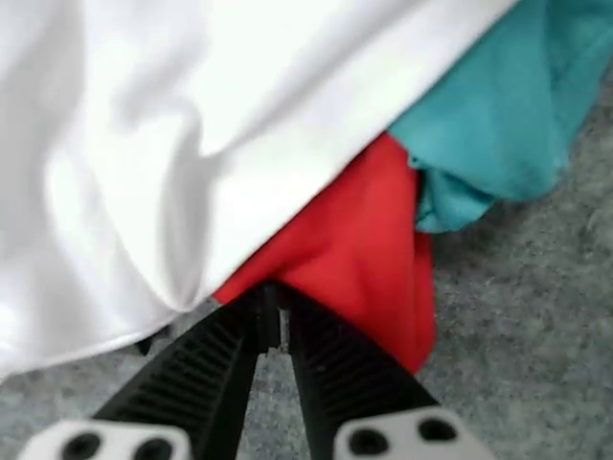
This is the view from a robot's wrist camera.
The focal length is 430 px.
1. delta depth pixel (35,275) vs pixel (565,112)? Roughly is fine.
3 centimeters
2. Distance between pixel (237,149) and pixel (565,112) please
Roughly is fine.
8 centimeters
3. depth from camera for pixel (128,149)
Roughly is fine.
12 centimeters
4. What's the z-distance of pixel (237,149) from the camera? Roughly is fine.
12 centimeters
5. In the actual world, pixel (35,275) is how far from pixel (590,239)? Roughly is fine.
16 centimeters
6. How far does pixel (590,239) lie from the point of view of this shot? Roughly is fine.
12 centimeters
